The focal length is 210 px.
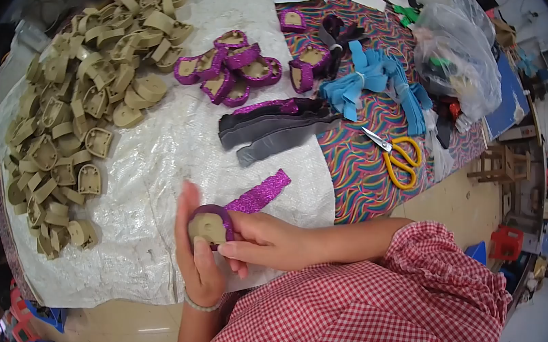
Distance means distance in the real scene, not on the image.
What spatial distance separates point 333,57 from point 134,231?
18.86 inches

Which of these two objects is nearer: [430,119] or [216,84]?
[216,84]

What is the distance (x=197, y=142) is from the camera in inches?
12.95

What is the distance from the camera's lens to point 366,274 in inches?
8.18

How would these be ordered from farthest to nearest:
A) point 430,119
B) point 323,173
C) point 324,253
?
1. point 430,119
2. point 323,173
3. point 324,253

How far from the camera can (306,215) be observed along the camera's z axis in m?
0.327

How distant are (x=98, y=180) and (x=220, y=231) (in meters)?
0.279

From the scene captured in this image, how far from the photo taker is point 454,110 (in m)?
0.391

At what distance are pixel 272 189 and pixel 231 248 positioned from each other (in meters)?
0.145

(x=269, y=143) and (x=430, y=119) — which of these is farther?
(x=430, y=119)

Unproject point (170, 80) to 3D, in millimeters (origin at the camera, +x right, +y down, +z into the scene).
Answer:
(-194, -172, 332)

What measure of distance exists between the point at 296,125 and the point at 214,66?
159 millimetres

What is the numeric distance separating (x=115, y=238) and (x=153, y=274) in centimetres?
10.2

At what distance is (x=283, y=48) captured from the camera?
358mm

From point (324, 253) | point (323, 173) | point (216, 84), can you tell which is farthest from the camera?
point (323, 173)

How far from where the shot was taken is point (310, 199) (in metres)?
0.333

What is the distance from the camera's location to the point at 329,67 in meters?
0.340

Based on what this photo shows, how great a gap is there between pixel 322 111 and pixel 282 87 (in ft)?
0.283

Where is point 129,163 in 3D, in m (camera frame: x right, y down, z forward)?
(-0.257, -0.017, 0.308)

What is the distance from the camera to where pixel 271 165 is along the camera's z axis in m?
0.348

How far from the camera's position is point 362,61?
36.1cm

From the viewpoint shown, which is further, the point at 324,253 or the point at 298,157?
the point at 298,157

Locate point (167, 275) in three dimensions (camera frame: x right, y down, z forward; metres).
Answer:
(-0.186, 0.179, 0.294)
